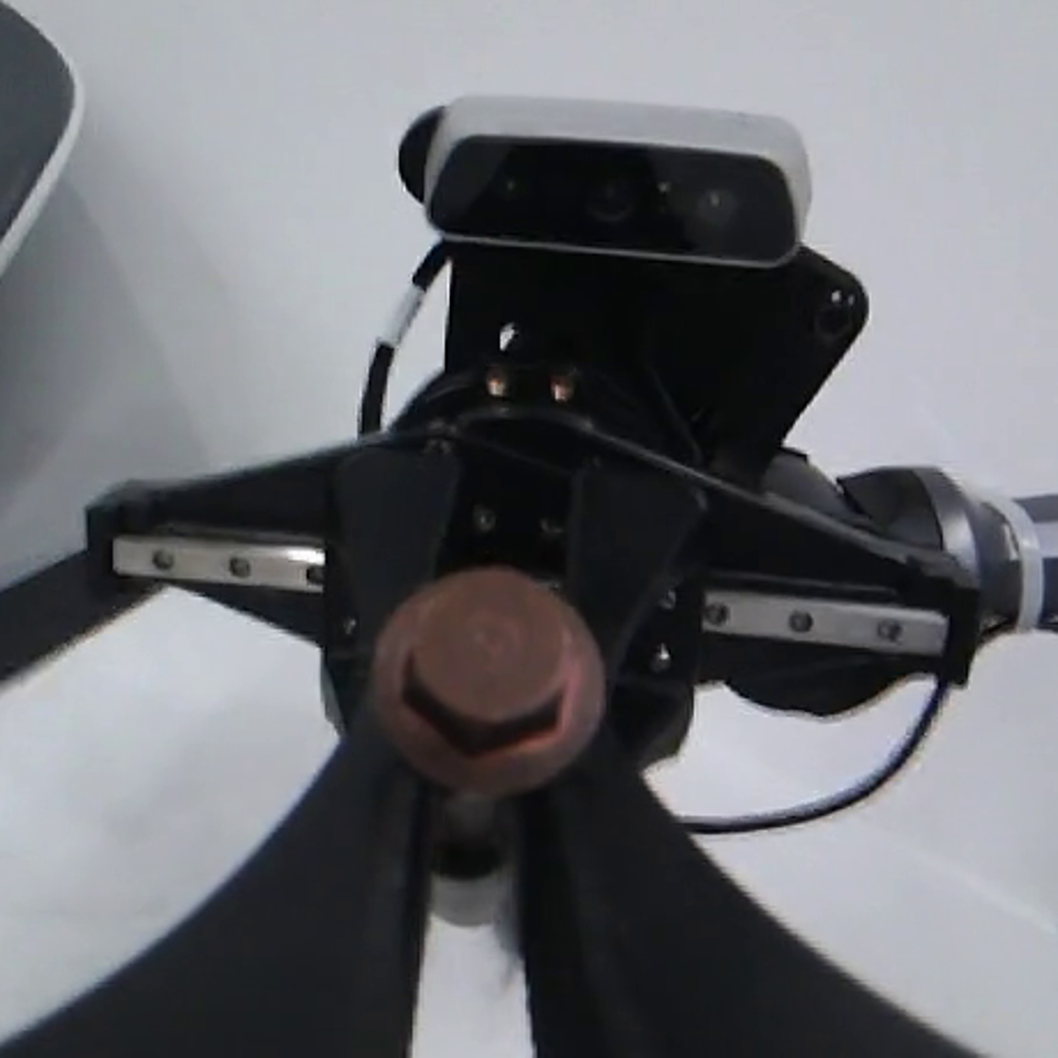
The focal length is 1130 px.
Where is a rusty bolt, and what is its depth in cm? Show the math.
Pixel: (482, 678)
Endpoints: (406, 600), (571, 765)
Size in the image = √((571 − 406)² + (765 − 600)²) = 233 px
Real size ≈ 1.9 cm
Depth = focal length × real size / size in the image = 1130 × 1.9 / 233 = 9.2 cm
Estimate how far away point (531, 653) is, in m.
0.089
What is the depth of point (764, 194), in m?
0.206
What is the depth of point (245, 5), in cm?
67.1
